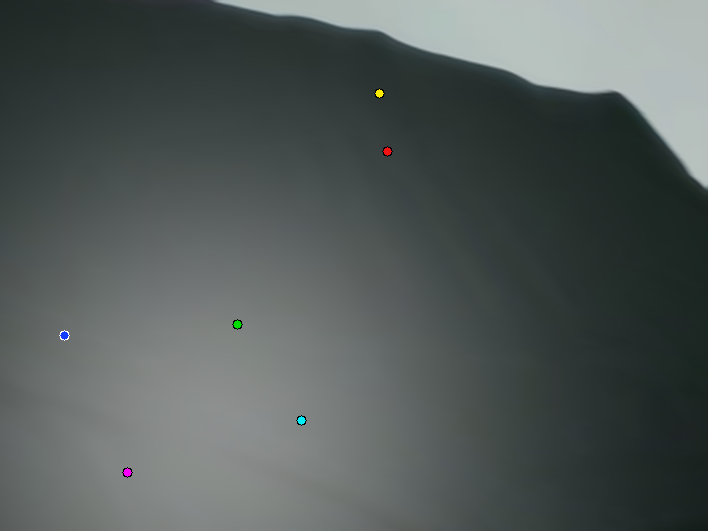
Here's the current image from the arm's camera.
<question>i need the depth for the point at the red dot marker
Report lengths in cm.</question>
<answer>49 cm</answer>
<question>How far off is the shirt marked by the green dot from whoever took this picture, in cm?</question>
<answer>36 cm</answer>
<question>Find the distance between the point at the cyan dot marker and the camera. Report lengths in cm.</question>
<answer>33 cm</answer>
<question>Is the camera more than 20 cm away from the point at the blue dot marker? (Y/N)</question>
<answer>Y</answer>
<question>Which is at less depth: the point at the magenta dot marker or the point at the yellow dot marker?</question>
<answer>the point at the magenta dot marker</answer>
